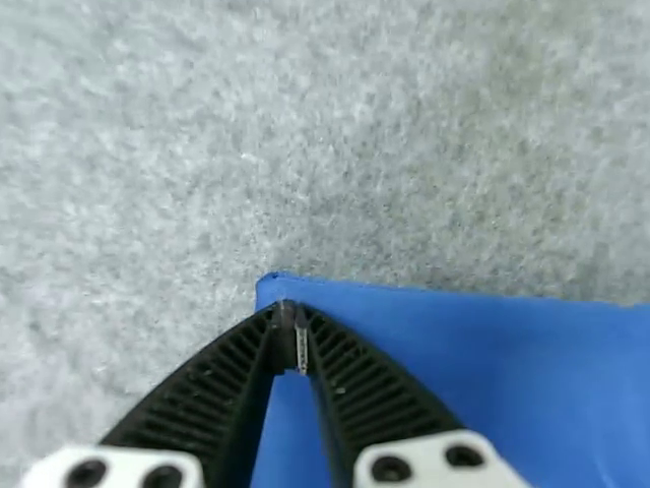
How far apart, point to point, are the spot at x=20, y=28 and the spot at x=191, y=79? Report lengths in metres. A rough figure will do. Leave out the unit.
0.04
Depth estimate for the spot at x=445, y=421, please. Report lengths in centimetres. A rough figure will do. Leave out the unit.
8
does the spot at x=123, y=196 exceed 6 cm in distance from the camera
yes
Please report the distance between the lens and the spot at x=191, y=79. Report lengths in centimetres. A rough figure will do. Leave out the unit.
13
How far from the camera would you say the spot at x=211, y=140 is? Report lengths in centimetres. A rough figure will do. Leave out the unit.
13
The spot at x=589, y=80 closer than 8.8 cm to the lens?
no
